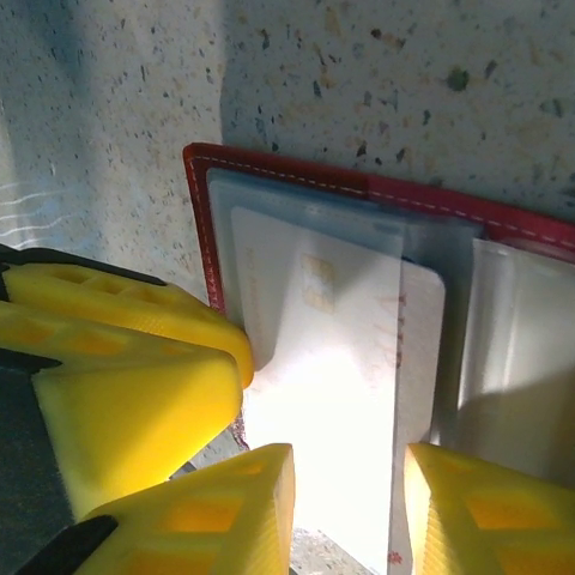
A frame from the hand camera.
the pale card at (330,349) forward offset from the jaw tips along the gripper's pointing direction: 1.6 cm
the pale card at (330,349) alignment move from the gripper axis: Left by 0.4 cm, up by 1.7 cm
